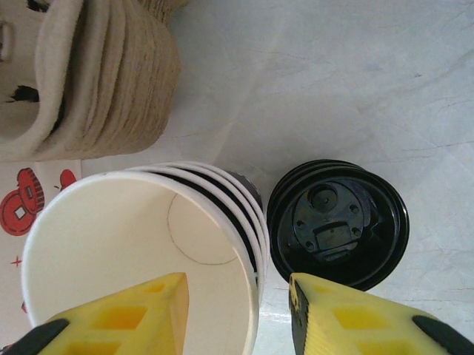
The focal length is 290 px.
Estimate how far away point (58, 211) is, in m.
0.107
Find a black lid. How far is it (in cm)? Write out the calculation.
Position in the image: (338, 218)
Endpoints: (267, 214), (408, 232)
Apparent size = √((408 - 267)² + (232 - 214)²) = 142 px
Physical size ≈ 9.0 cm
Depth = focal length · physical size / apparent size = 290 · 9.0 / 142 = 18.4 cm
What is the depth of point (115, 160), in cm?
27.7
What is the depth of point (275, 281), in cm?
26.1
